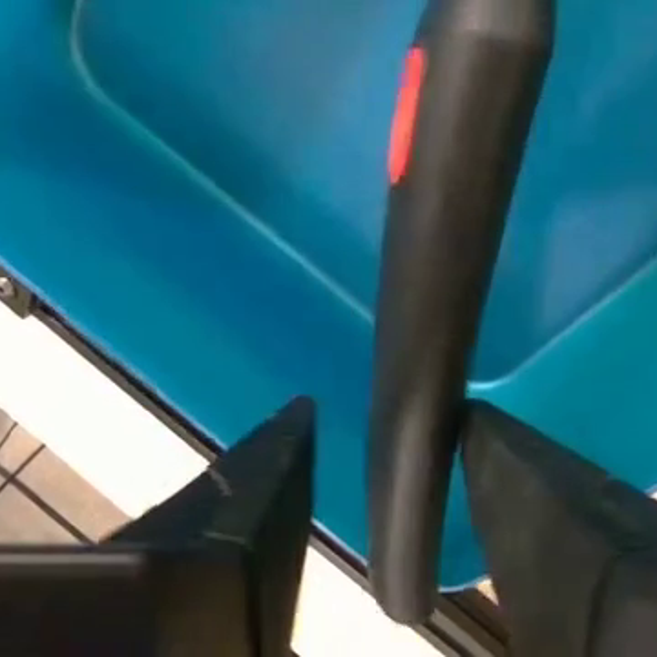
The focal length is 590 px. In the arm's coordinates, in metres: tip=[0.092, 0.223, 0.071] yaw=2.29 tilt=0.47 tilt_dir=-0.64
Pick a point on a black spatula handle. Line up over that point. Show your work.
Black spatula handle: pixel (433, 329)
Going straight down, the gripper lands at: (390, 436)
Gap right in the image ≈ 0.008 m
Gap up in the image ≈ 0.025 m
Image right, in the arm's axes = (cos(yaw), sin(yaw)) = (cos(2.29), sin(2.29)) = (-0.659, 0.752)
Image up, in the arm's axes = (-sin(yaw), cos(yaw)) = (-0.752, -0.659)
Move = gap right * image right + gap up * image up = 0.008 * (-0.659, 0.752) + 0.025 * (-0.752, -0.659) = (-0.024, -0.010) m
New position = tip + move = (0.092, 0.223) + (-0.024, -0.010) = (0.068, 0.213) m
Length of the move = sqrt((-0.024)^2 + (-0.010)^2) = 0.026 m
Lined up before moving (within 0.02 m)? 0.026 >= 0.02, so no
